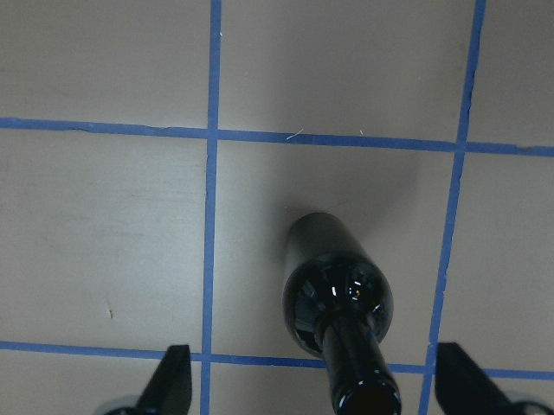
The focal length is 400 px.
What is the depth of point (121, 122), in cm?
38.8
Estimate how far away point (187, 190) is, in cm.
39.9
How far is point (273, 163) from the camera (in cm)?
39.3
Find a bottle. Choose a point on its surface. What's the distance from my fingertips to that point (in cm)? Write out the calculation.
Where the fingertips would meet: pixel (310, 352), depth ≈ 16.0 cm
Bottle: pixel (338, 297), depth ≈ 23.7 cm
Ahead = object depth − fingertip depth = 23.7 − 16.0 = 7.7 cm
Right of the fingertips ≈ 2.2 cm
Down from the fingertips ≈ -0.4 cm
Straight-line distance = √(ahead² + right² + down²) = √(7.7² + 2.2² + (-0.4)²) = 8.0 cm
